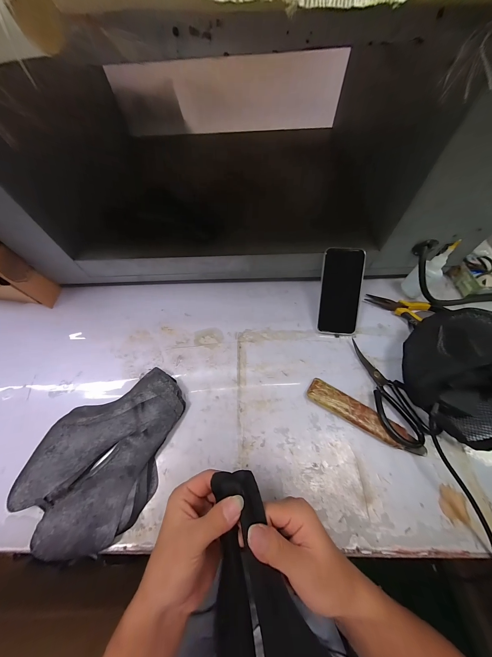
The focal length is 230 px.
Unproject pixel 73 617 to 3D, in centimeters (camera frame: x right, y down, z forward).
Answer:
(-58.7, 98.1, 76.8)

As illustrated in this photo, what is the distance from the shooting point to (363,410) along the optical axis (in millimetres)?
371

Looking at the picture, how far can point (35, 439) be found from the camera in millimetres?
376

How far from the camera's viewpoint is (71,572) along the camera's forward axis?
0.80 meters

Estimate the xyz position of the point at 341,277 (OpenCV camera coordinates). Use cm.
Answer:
(18.5, -9.8, 43.5)

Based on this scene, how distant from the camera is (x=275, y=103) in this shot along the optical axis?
66.2 cm

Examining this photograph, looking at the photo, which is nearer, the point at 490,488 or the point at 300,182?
the point at 490,488

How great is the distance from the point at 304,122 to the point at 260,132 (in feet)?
0.44

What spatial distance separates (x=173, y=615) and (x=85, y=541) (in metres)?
0.18

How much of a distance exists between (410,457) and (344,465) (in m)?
0.10

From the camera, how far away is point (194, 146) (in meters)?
0.71

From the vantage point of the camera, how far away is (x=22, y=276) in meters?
0.45

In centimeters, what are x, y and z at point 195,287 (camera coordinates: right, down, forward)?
(-11.9, -9.6, 53.4)

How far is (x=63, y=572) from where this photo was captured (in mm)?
800

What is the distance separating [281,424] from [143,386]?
9.95 inches

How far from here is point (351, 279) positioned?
17.11 inches

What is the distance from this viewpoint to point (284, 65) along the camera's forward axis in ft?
1.97

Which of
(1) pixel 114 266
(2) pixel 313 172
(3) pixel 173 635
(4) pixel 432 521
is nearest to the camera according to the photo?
(3) pixel 173 635

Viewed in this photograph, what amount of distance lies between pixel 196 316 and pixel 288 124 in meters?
0.67

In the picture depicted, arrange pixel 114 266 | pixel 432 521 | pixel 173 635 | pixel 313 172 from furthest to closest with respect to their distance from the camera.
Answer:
pixel 313 172 > pixel 114 266 > pixel 432 521 > pixel 173 635

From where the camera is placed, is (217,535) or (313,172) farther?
(313,172)

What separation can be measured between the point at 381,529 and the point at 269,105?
100.4 cm

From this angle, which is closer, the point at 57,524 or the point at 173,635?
the point at 173,635
